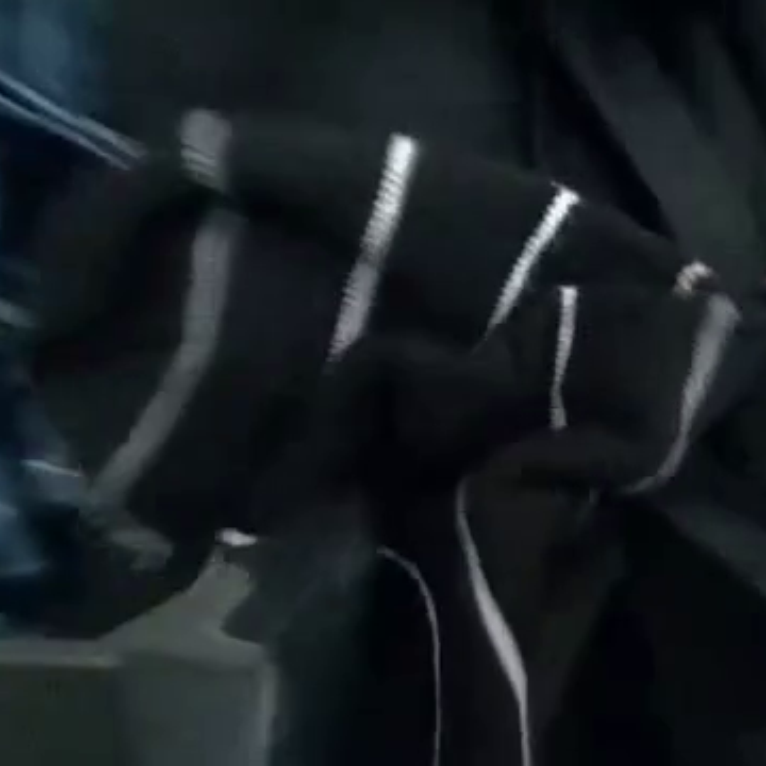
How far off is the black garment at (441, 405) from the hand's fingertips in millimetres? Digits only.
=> 23
